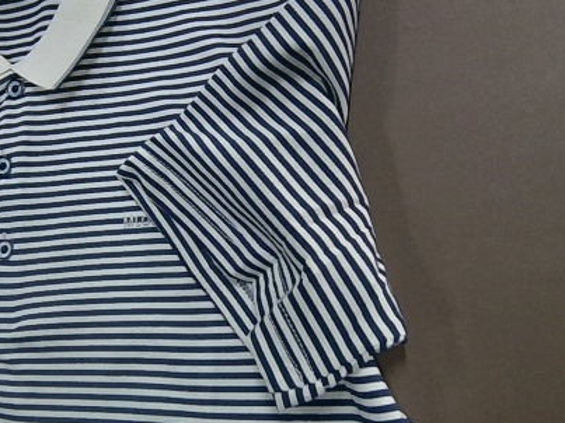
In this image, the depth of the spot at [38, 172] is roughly 37.3 centimetres.
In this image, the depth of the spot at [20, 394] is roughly 34.5 centimetres.
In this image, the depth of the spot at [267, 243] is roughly 31.0 centimetres.
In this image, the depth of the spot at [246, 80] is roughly 32.8 centimetres.
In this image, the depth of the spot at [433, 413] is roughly 27.9 centimetres.
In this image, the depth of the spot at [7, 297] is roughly 36.1 centimetres.
